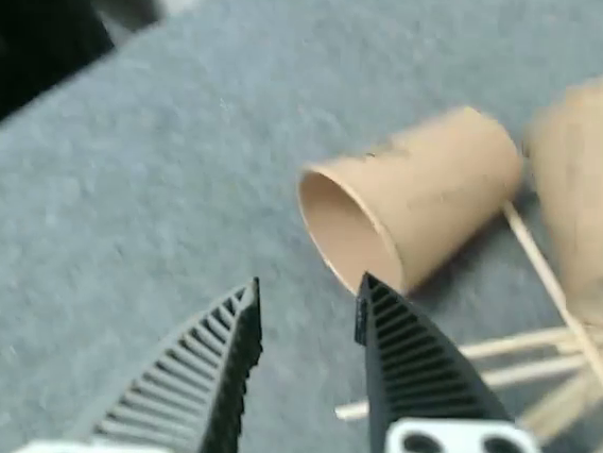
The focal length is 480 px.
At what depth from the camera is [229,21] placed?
14.39 inches

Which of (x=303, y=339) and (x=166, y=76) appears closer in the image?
(x=303, y=339)

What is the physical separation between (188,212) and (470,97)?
18.2 cm

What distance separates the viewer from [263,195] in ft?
0.895

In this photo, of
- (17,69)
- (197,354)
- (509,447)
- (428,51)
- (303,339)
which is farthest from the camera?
(17,69)

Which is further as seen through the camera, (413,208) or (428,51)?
(428,51)

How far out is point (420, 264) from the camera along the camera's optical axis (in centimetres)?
18.9

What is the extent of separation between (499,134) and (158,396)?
0.611ft

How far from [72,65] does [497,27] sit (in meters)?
0.960

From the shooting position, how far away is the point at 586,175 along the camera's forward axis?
184mm

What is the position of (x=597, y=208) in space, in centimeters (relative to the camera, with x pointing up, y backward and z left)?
(0.7, -17.7, -11.0)

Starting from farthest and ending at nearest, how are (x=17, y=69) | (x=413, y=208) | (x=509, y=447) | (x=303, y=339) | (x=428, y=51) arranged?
1. (x=17, y=69)
2. (x=428, y=51)
3. (x=303, y=339)
4. (x=413, y=208)
5. (x=509, y=447)

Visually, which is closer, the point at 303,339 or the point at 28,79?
the point at 303,339

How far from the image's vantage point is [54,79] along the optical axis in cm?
104.6

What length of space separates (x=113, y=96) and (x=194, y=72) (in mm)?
59

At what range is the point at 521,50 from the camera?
304 mm

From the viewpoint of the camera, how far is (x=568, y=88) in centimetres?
28.4

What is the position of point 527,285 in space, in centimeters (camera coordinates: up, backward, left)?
(-2.7, -22.2, -10.5)

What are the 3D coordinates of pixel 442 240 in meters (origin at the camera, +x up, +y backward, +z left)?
(-0.006, -0.194, -0.057)

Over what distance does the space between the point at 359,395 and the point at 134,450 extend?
14.9 centimetres

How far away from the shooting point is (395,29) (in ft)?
1.095

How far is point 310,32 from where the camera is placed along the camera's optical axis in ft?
1.135

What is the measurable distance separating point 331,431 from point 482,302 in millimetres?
89
